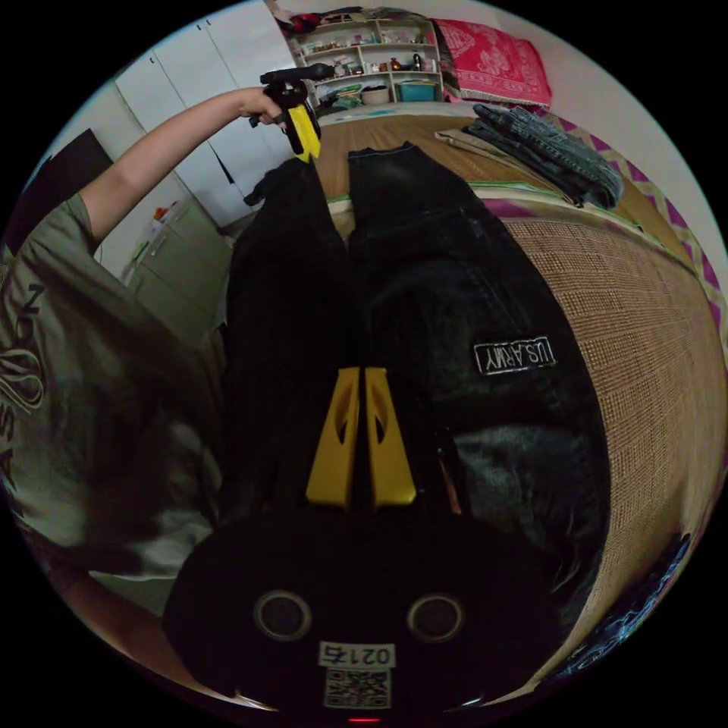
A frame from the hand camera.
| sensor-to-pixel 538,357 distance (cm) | 17 |
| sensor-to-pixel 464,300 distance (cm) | 21 |
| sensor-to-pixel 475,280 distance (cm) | 22 |
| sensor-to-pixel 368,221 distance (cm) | 28 |
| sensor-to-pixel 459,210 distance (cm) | 26 |
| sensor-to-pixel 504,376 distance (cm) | 18 |
